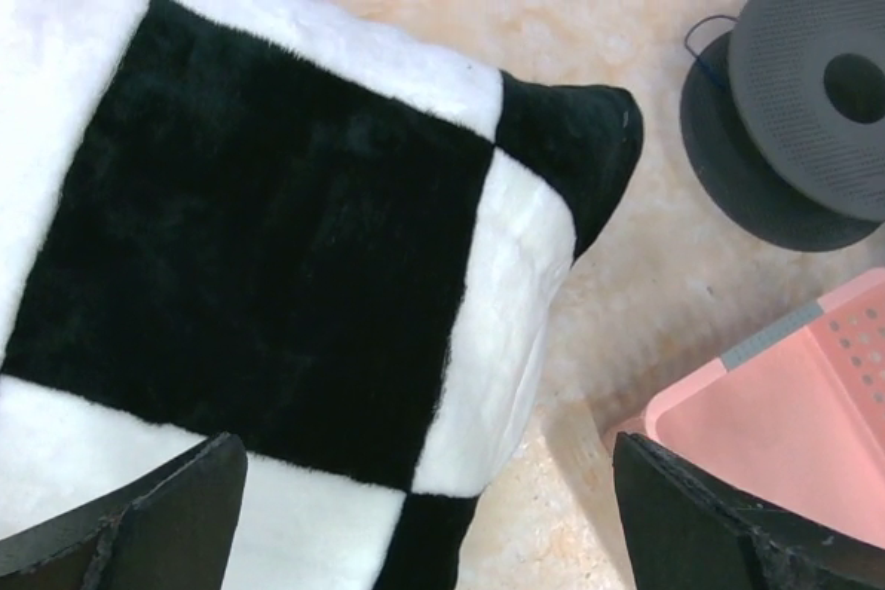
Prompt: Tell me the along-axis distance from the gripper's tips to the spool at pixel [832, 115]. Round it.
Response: Approximately 0.33 metres.

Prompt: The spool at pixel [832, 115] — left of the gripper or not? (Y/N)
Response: N.

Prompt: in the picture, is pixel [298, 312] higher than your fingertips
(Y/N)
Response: Y.

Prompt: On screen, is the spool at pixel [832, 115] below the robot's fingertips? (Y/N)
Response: N.

